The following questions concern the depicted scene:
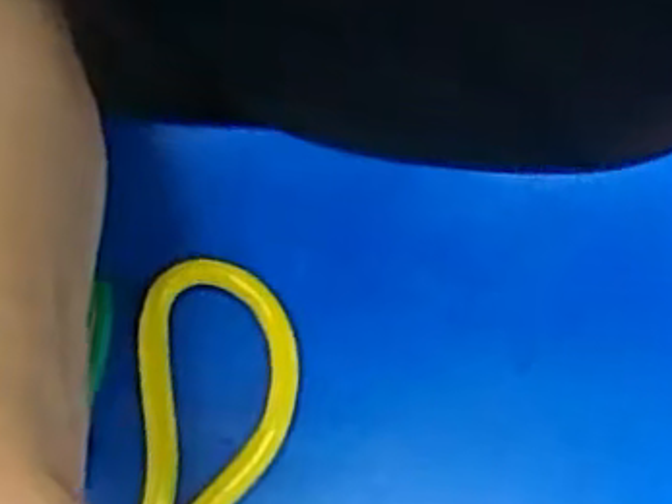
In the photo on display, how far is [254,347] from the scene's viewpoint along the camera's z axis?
425mm

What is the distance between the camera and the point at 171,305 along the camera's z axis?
420 millimetres

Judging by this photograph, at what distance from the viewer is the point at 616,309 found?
438 millimetres

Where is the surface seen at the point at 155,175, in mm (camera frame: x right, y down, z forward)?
(-62, -27, 415)

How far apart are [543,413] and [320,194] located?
11.4 centimetres

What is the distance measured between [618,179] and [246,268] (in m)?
0.148

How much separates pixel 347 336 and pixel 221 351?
0.045 meters

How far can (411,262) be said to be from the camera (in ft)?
1.429

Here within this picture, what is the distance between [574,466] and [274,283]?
12.6 cm

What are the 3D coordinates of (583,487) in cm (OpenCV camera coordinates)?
(8.9, 8.4, 41.8)

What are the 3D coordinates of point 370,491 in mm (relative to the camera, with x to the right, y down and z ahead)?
(13, 82, 411)

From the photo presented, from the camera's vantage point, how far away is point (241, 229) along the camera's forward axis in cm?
42.2

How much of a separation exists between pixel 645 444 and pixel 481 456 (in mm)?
61

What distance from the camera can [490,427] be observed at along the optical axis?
0.424 meters

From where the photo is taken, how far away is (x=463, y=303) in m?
0.435

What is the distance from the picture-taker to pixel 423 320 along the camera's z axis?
1.414 feet

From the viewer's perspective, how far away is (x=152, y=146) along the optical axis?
1.367 ft

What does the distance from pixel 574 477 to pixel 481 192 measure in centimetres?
11.1
